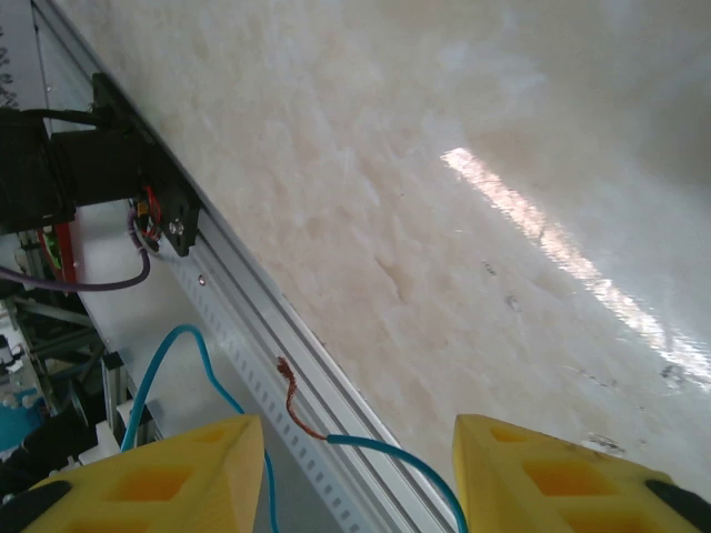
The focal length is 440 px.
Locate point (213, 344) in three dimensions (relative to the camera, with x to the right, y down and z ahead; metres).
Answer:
(-0.135, 0.070, 0.415)

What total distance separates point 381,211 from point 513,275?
0.227 ft

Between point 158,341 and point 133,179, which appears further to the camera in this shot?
point 158,341

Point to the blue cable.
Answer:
(389, 450)

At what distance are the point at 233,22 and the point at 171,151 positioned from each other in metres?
0.14

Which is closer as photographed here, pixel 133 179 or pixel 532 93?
pixel 532 93

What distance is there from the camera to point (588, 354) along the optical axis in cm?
15.4

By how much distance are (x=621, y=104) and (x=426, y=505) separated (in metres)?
0.22

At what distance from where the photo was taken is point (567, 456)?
71 mm

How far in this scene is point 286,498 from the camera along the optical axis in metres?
0.40

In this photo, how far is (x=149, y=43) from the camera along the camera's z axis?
1.079 feet

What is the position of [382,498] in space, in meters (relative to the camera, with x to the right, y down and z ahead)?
(0.017, 0.145, 0.278)

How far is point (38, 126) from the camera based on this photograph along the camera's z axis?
318 millimetres

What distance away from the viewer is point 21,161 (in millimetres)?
308

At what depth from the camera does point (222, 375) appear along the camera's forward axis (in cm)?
42.4

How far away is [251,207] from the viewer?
29.0 cm

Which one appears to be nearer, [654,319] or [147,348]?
[654,319]

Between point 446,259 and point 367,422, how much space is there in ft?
0.43
